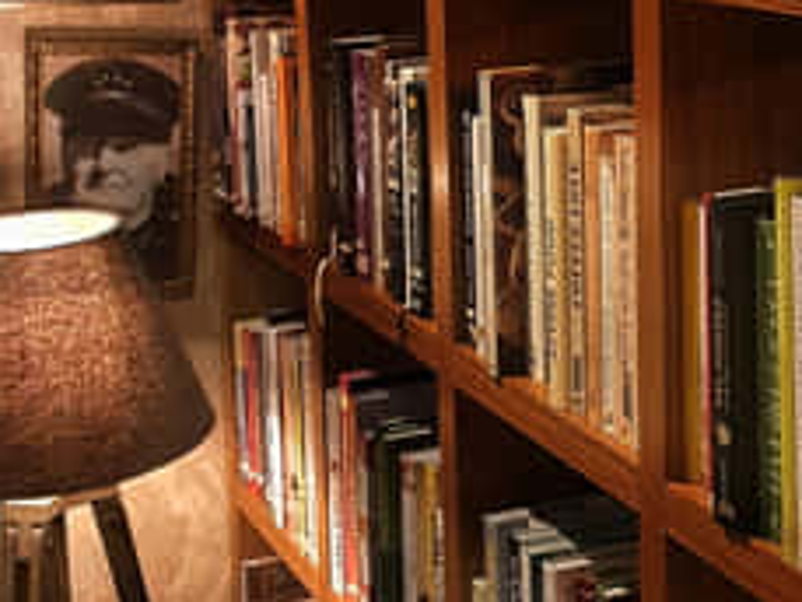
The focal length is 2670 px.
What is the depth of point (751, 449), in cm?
178.5
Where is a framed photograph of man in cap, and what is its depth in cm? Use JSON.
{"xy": [117, 138], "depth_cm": 303.0}
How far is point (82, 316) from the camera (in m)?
2.432
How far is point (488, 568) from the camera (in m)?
2.267
